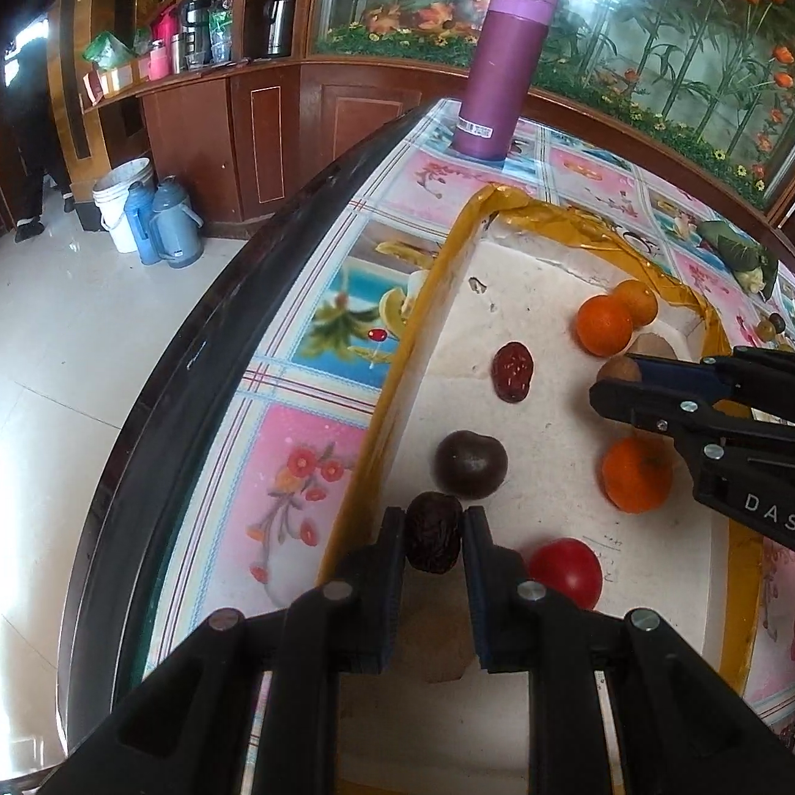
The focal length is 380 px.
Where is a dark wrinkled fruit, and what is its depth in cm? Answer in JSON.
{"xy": [432, 536], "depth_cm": 11.0}
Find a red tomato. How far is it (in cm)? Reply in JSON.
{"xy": [565, 564], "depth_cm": 11.8}
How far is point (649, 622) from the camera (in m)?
0.06
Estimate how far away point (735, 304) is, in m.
0.30
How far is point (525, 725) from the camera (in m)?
0.11
